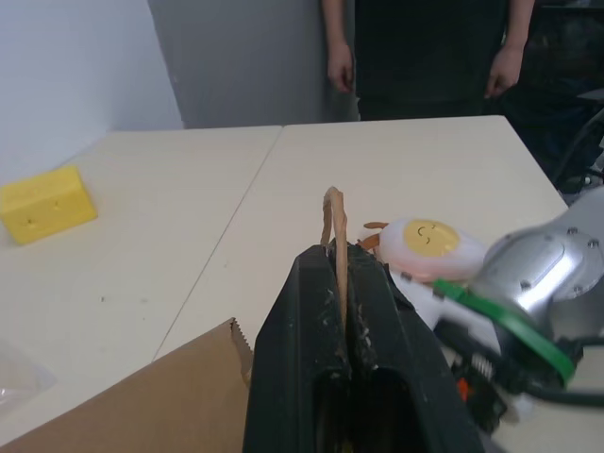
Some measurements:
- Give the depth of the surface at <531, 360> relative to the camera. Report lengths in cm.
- About 18.3 centimetres
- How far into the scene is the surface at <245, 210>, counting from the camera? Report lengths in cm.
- About 47.8 centimetres
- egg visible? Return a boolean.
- True
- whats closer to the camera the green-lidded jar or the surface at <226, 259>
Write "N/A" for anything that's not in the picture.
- N/A
